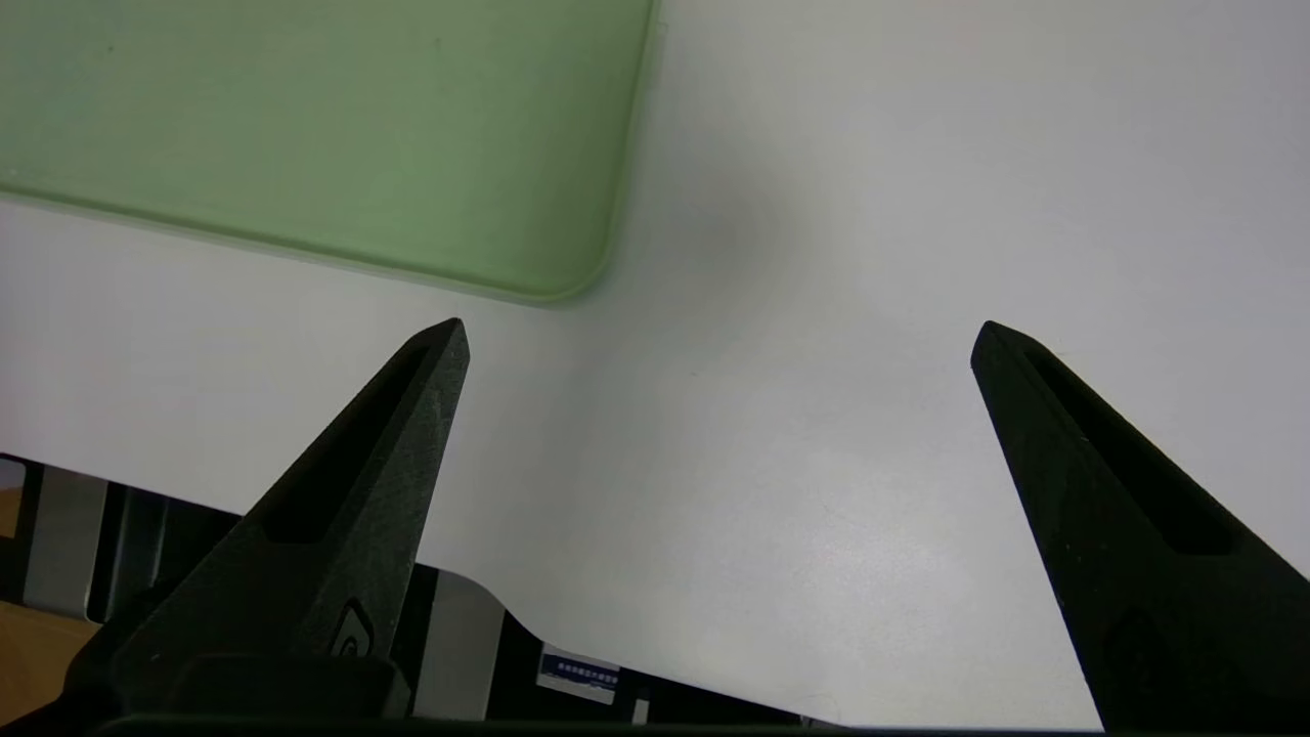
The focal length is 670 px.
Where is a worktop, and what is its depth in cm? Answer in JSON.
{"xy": [777, 492], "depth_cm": 31.4}
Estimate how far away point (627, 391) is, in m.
0.322
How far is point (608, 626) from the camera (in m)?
0.328
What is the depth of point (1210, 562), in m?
0.072
